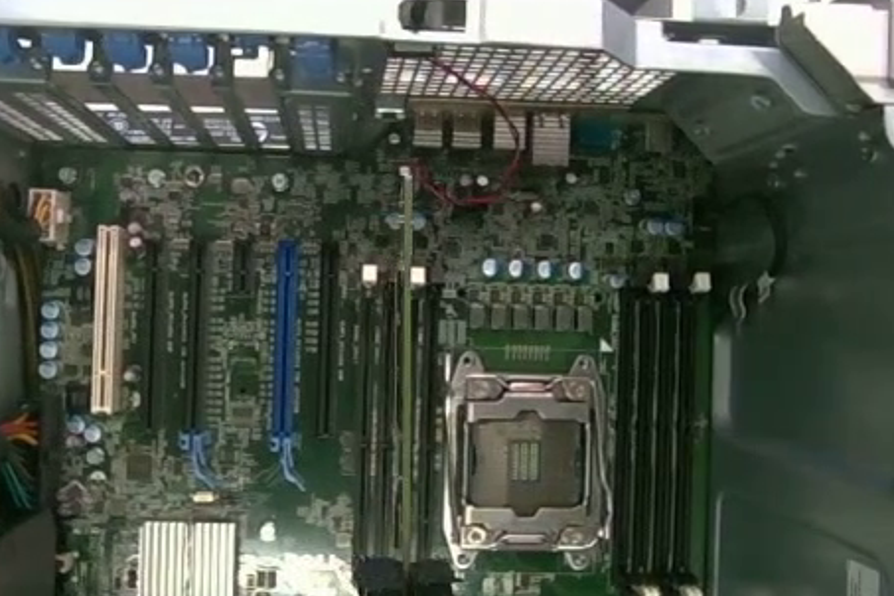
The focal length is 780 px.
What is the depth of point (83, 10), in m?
0.22
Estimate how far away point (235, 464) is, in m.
0.37
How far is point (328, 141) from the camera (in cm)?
34.0
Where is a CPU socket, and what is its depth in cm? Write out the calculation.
Position in the image: (523, 454)
Endpoints: (525, 375), (525, 549)
Size in the image = 549 - 375 = 174 px
Actual size ≈ 8.2 cm
Distance = focal length * actual size / size in the image = 780 * 8.2 / 174 = 36.8 cm
